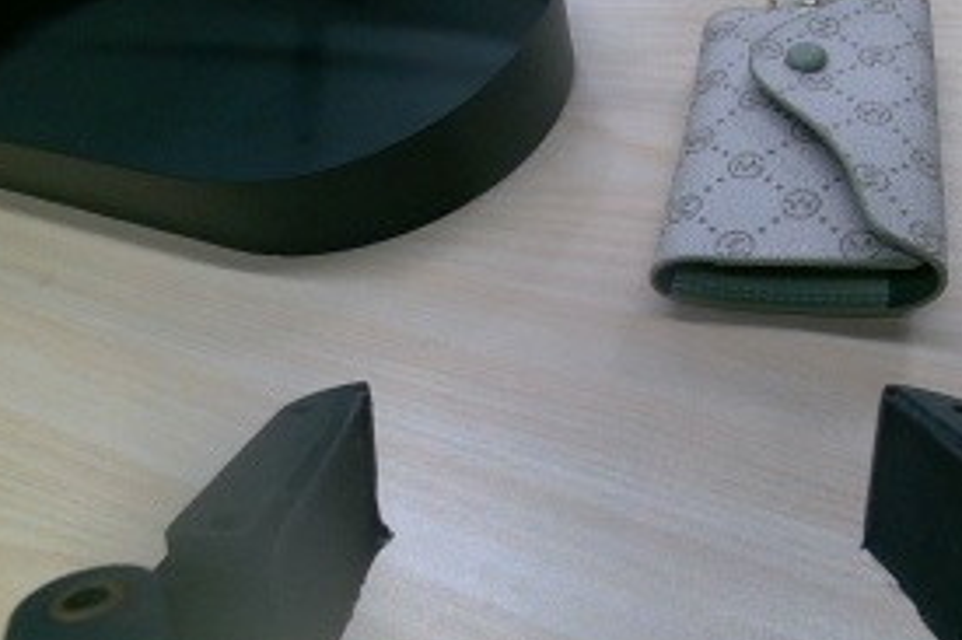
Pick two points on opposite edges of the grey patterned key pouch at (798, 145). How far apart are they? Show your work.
True span ≈ 6.0 cm
Edge pixels: (683, 145), (935, 145)
Apparent span = 935 − 683 = 252 px
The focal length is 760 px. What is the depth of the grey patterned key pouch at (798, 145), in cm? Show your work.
Distance from the camera = focal length × true span ÷ apparent span = 760 × 6.0 ÷ 252 = 18.1 cm
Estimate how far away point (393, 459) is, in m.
0.182
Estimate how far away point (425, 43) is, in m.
0.279
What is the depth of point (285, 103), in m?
0.275
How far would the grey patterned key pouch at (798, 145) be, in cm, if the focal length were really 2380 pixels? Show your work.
Distance from the camera = focal length × true span ÷ apparent span = 2380 × 6.0 ÷ 252 = 56.7 cm
